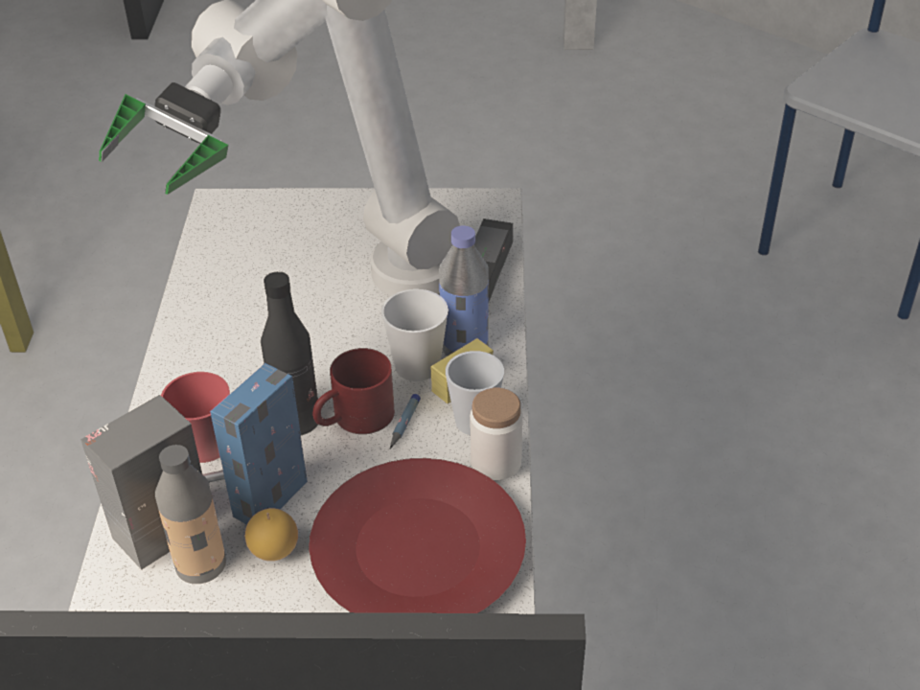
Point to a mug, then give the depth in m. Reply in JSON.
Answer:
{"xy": [363, 402], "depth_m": 1.531}

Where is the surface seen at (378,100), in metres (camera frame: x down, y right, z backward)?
(-0.303, -0.101, -1.536)

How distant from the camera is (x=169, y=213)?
3294 millimetres

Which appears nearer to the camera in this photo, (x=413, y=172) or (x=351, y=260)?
(x=413, y=172)

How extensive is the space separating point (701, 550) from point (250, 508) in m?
1.255

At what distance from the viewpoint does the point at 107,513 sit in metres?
1.405

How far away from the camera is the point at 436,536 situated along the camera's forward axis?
1.441 metres

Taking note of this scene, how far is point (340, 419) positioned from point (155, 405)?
268 millimetres

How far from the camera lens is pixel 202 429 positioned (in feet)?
4.876

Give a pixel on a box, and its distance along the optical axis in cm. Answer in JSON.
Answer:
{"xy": [260, 443], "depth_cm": 138.6}

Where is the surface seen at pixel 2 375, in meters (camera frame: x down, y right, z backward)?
(0.069, -1.046, -2.840)

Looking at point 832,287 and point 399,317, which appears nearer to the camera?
point 399,317

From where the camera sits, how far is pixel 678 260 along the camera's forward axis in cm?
311.6

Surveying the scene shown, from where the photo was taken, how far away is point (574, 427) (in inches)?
105.95

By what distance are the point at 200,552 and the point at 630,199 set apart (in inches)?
85.33

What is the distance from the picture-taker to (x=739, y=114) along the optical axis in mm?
3613

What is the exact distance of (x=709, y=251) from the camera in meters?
3.140

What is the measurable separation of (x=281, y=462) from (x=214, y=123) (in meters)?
0.410

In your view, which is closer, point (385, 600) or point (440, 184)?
point (385, 600)
